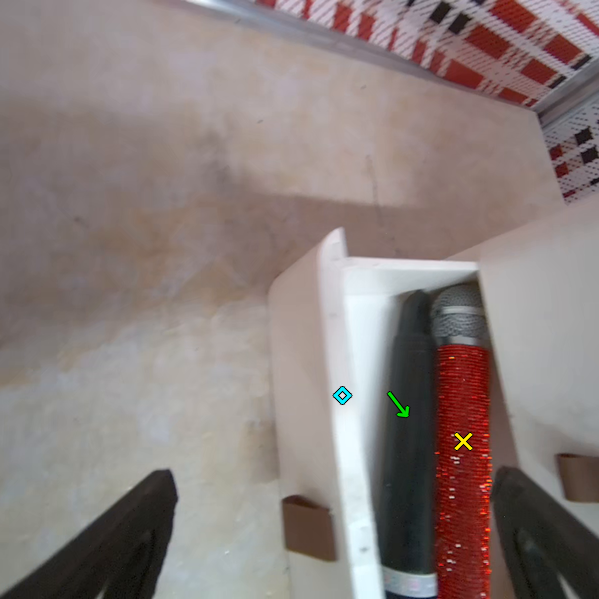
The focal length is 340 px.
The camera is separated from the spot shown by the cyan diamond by 6.2in.
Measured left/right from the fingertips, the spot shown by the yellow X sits 3.5in right.
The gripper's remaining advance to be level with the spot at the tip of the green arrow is 4.2in.
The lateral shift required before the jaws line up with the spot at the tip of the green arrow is 1.9in right.
